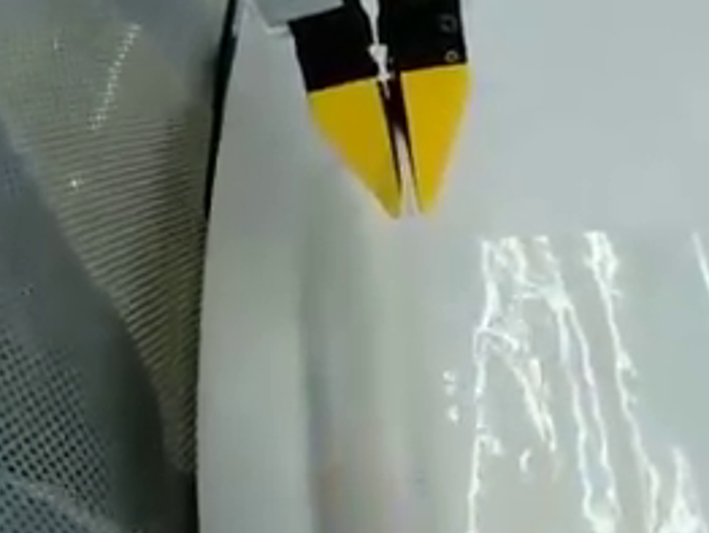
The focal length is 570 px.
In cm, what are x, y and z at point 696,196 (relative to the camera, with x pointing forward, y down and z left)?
(24.7, -3.7, -16.9)

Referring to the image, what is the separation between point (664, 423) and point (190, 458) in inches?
7.18

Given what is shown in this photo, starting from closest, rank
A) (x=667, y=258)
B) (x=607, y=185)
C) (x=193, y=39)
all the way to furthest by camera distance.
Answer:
(x=667, y=258)
(x=607, y=185)
(x=193, y=39)

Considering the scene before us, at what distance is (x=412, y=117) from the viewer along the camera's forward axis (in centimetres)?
16.6

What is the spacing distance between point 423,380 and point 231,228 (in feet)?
0.350

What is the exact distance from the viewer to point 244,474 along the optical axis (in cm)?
18.7

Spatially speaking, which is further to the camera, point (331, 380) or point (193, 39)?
point (193, 39)

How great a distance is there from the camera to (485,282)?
22.5cm

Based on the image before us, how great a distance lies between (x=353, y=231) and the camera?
9.52 inches

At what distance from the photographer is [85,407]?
0.614 feet

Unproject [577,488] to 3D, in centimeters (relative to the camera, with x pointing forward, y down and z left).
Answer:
(17.6, 7.7, -7.6)

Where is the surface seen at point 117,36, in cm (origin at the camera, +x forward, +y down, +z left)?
(26.2, -11.8, 12.6)

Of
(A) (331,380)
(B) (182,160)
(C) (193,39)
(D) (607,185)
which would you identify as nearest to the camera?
(A) (331,380)

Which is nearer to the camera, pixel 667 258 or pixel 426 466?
pixel 426 466

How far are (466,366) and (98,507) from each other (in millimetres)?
143

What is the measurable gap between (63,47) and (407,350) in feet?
0.686

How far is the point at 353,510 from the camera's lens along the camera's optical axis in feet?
0.585

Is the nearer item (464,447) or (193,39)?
(464,447)

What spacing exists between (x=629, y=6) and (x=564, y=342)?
28.8 cm

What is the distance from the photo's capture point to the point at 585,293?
8.66 inches

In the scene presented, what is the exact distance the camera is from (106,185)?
0.236 metres

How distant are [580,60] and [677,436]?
0.228m

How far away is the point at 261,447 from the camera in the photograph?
19.2 cm
